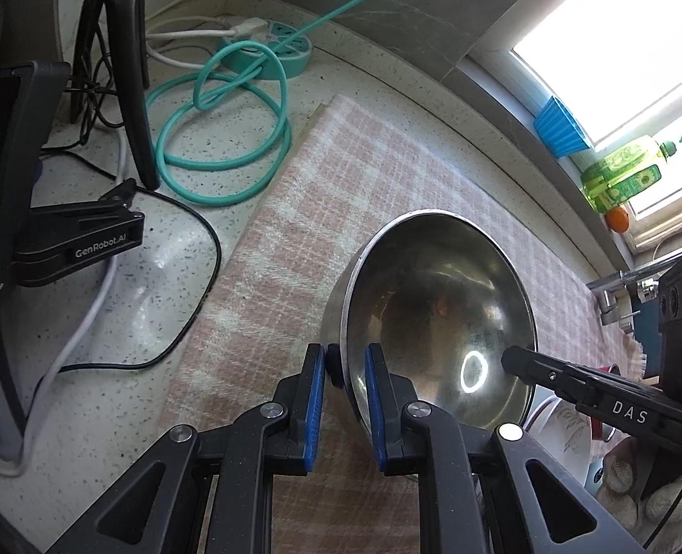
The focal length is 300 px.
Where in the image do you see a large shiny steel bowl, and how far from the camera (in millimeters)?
(441,320), 180 millimeters

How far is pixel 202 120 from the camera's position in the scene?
0.229 m

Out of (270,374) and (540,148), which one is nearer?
(270,374)

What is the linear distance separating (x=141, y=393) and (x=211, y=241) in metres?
0.118

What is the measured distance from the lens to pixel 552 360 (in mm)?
144

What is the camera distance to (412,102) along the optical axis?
15.10 inches

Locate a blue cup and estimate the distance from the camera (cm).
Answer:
[558, 128], 34.9 cm

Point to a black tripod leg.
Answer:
(131, 73)

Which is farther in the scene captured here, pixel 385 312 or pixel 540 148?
pixel 540 148

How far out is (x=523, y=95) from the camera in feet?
1.313

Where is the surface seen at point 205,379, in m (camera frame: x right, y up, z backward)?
(-0.074, -0.056, -0.146)

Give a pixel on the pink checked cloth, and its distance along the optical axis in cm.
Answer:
[360, 184], 23.6 cm

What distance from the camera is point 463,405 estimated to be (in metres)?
0.164

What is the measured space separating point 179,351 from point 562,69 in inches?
27.67

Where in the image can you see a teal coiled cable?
(224,126)

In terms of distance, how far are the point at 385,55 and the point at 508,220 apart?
28.0 centimetres

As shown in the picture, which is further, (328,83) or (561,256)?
(561,256)

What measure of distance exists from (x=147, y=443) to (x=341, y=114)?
307mm

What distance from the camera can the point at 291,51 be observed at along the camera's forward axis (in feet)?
0.884

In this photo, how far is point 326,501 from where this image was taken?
0.498 ft

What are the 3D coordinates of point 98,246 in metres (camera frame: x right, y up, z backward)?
(-0.124, 0.015, -0.115)

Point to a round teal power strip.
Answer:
[295,60]

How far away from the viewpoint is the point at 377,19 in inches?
11.46
